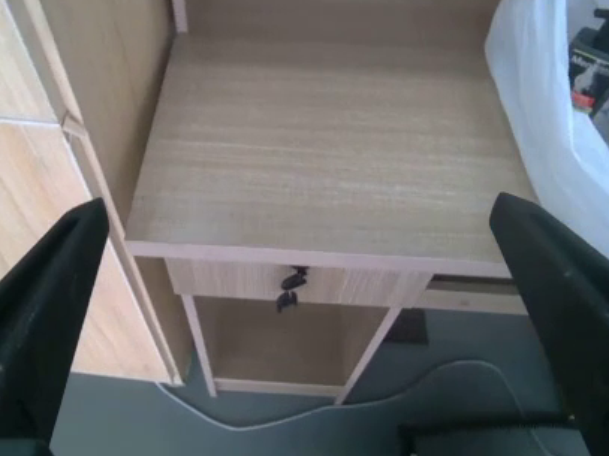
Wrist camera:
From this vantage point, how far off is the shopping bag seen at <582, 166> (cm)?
The camera is 42.4 centimetres from the shopping bag seen at <582, 166>.

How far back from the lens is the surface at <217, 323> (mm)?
Somewhere near 1030 millimetres.

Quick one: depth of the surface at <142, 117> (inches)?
Roughly 22.5 inches from the viewpoint.

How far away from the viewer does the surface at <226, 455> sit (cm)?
101.2 centimetres.

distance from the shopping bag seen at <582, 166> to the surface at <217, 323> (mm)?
Looks like 772 millimetres.

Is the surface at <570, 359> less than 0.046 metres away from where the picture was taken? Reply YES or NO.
NO

